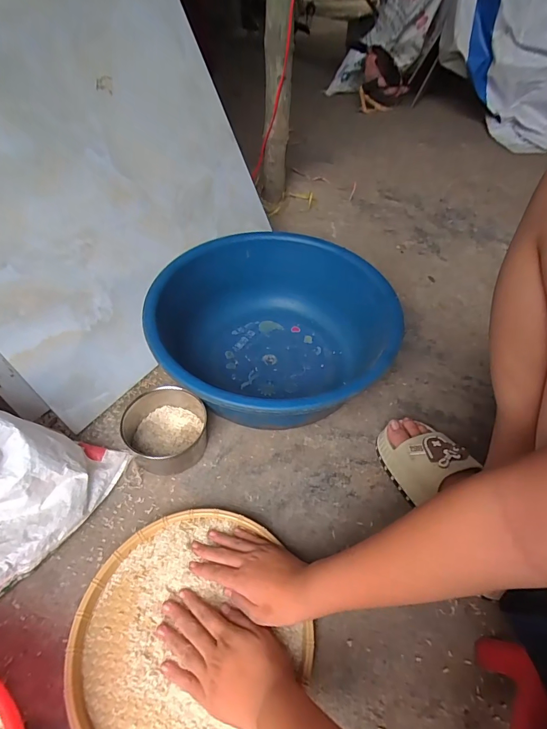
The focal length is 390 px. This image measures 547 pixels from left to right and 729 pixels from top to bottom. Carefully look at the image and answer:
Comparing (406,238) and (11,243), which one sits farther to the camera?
(406,238)

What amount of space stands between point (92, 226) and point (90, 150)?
0.114 meters

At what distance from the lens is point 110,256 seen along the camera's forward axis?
0.627 m

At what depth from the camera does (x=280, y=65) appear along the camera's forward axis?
2.925 ft

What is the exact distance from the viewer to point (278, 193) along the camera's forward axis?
107.6 centimetres

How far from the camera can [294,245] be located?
749mm

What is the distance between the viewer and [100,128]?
1.986 feet

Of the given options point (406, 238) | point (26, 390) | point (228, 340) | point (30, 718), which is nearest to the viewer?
point (30, 718)

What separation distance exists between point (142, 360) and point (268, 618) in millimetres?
448

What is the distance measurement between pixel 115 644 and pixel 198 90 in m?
0.868

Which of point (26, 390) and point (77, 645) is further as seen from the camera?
point (26, 390)

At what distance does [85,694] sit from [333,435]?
445 millimetres

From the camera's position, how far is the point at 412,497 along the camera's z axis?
1.849ft

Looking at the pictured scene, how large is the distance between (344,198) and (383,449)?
0.835 metres

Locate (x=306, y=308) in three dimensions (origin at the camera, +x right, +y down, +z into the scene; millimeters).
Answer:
(68, -115, 796)

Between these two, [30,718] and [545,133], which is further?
[545,133]

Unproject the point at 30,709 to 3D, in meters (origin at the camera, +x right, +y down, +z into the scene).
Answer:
(-0.257, 0.365, 0.412)

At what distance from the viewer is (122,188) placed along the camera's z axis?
0.635 metres

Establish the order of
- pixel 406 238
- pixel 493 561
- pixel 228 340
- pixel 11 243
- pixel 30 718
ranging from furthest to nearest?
1. pixel 406 238
2. pixel 228 340
3. pixel 11 243
4. pixel 30 718
5. pixel 493 561

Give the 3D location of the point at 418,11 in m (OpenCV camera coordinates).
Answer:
(0.626, -1.526, 1.685)

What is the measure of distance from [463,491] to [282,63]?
3.233 ft

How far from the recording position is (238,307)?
2.590ft

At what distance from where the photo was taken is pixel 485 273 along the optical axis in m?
0.934
